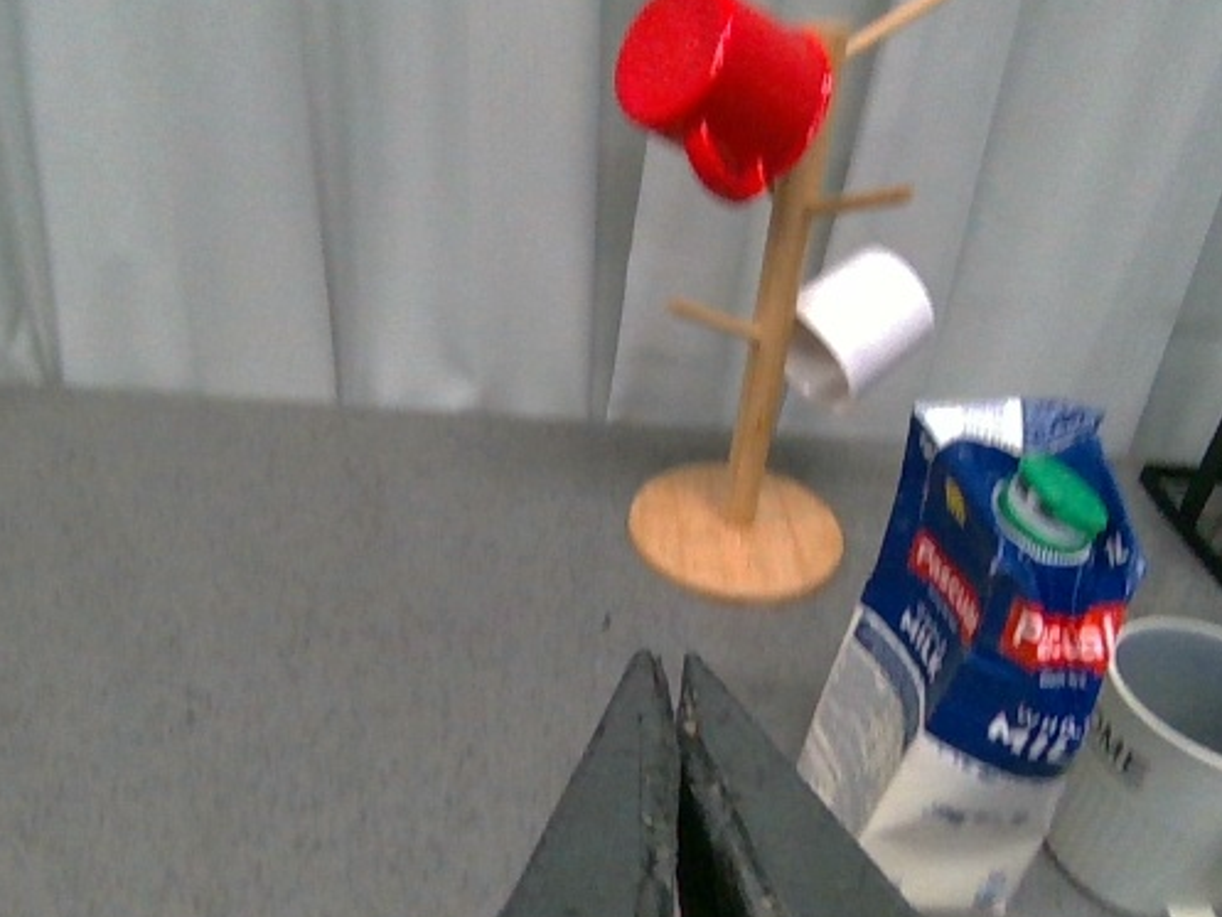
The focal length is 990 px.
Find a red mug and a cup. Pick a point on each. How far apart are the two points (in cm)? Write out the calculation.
Red mug: at (716, 77), depth ≈ 39.0 cm
Cup: at (1186, 827), depth ≈ 36.3 cm
Offset across the image ≈ 33.7 cm
Depth offset = 39.0 - 36.3 = 2.7 cm
Straight-line distance = √(offset across the image² + depth offset²) = √(33.7² + 2.7²) = 33.8 cm
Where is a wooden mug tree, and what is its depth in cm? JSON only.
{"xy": [738, 532], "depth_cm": 59.2}
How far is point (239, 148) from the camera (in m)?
0.625
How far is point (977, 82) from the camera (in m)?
0.575
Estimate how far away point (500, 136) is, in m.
0.615
